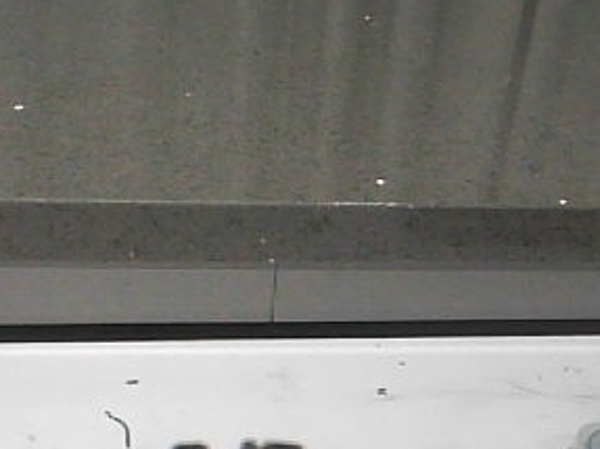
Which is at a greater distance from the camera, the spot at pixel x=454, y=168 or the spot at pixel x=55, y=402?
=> That would be the spot at pixel x=454, y=168.
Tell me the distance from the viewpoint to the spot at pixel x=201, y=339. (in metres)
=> 0.632 metres.
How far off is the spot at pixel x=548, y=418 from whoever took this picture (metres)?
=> Around 0.591 metres.
